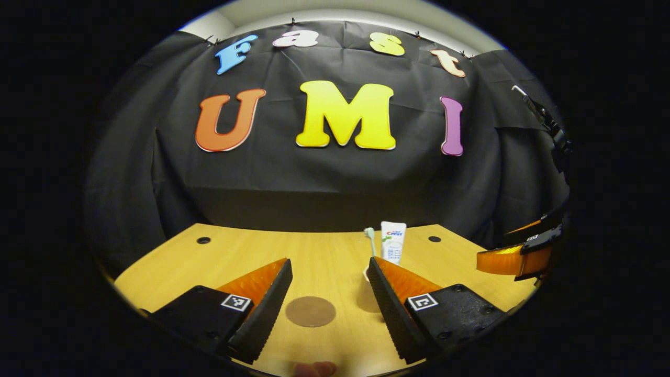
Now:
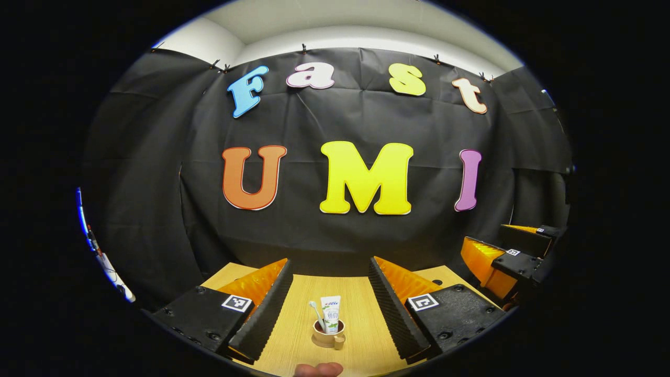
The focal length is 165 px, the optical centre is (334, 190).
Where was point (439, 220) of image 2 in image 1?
[428, 161]
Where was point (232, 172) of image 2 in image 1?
[208, 117]
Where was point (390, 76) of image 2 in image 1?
[371, 40]
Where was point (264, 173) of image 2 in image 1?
[240, 113]
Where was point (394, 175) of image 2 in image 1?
[375, 110]
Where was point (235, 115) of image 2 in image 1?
[219, 72]
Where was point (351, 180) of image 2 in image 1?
[330, 112]
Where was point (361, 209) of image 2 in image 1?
[341, 142]
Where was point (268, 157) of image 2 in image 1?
[246, 99]
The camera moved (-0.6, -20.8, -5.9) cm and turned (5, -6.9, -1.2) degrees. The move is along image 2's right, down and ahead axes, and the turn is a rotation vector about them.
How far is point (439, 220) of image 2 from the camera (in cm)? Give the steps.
Match in image 1: (428, 161)
Lens distortion: too large to triangulate
Estimated depth ≈ 57.4 cm
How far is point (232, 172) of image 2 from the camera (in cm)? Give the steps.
Match in image 1: (208, 117)
Lens distortion: too large to triangulate
Estimated depth ≈ 58.6 cm
